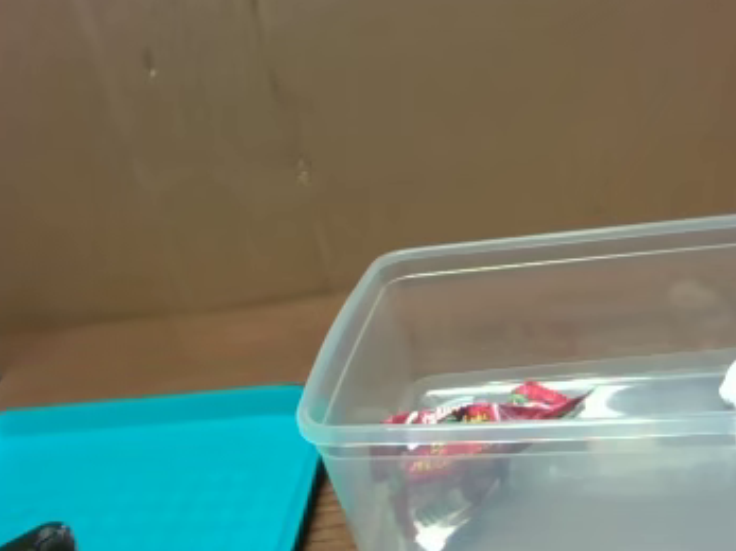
pixel 582,196 → the plain brown cardboard wall @ 374,102 length: 19.2 cm.
pixel 389,9 → pixel 147,164 length: 25.1 cm.
pixel 550,539 → pixel 213,240 length: 45.8 cm.
pixel 145,164 → pixel 179,34 length: 11.8 cm.
pixel 147,164 or pixel 389,9 farther away: Pixel 147,164.
estimated depth of pixel 213,240: 64.9 cm.
